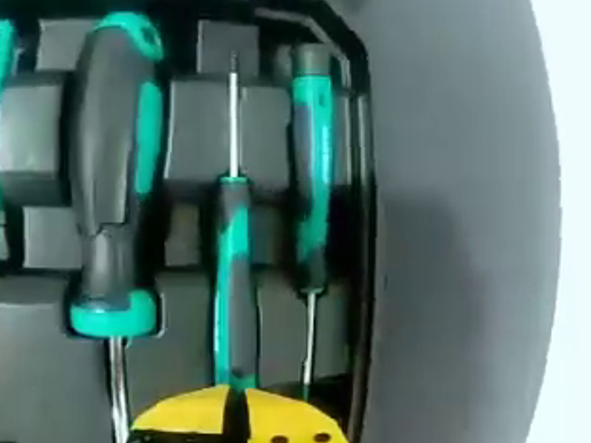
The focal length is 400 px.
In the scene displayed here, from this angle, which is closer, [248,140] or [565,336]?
[248,140]

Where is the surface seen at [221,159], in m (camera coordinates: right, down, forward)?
(-0.023, -0.020, 0.125)

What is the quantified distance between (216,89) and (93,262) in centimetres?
6.8

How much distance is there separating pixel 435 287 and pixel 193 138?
0.129m

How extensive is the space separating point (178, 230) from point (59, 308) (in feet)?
0.155

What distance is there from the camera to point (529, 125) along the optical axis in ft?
0.711

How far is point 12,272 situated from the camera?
108mm

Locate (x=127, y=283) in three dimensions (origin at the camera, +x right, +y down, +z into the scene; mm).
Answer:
(-50, 19, 111)

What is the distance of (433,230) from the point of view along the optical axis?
17.9 centimetres

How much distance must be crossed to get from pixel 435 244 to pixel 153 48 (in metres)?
0.145

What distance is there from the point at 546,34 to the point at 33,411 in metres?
0.376

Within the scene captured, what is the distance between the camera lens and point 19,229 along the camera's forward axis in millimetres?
111

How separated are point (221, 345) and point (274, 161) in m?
0.064

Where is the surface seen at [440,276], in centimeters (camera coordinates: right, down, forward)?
(7.0, 2.6, 18.1)

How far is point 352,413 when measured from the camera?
5.63 inches

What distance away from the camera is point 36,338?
0.102 meters

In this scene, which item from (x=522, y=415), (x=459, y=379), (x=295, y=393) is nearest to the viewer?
(x=295, y=393)

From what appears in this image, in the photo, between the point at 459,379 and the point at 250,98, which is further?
the point at 459,379

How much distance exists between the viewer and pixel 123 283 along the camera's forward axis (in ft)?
0.363

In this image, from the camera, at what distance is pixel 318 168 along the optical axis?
0.133 m

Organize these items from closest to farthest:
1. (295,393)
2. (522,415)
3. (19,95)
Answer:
(19,95) < (295,393) < (522,415)

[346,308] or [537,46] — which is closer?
[346,308]

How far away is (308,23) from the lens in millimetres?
135
